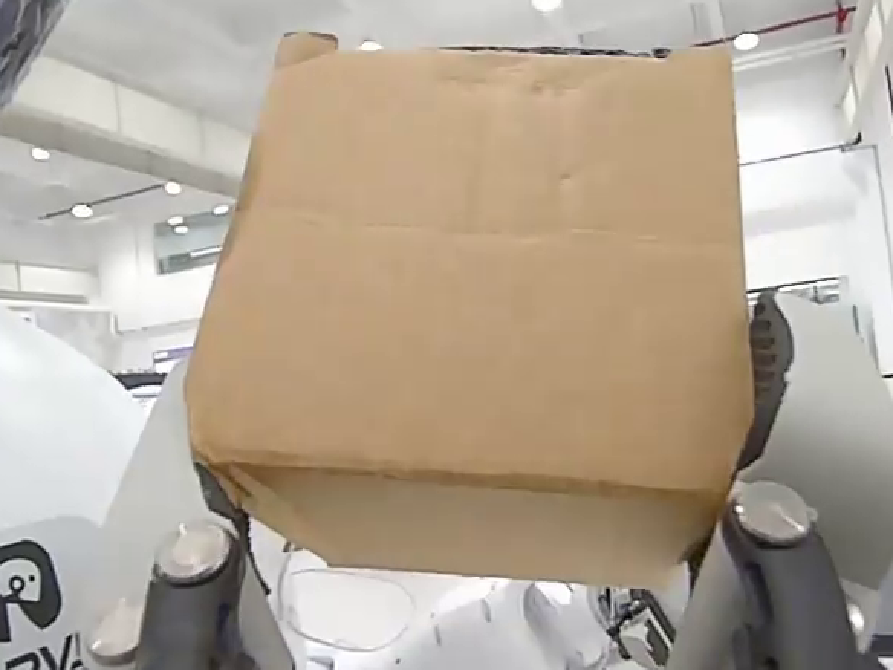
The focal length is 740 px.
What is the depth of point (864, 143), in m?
6.995
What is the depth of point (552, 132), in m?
0.121
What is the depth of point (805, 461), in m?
0.089
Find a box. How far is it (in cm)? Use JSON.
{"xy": [467, 312], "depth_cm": 10.8}
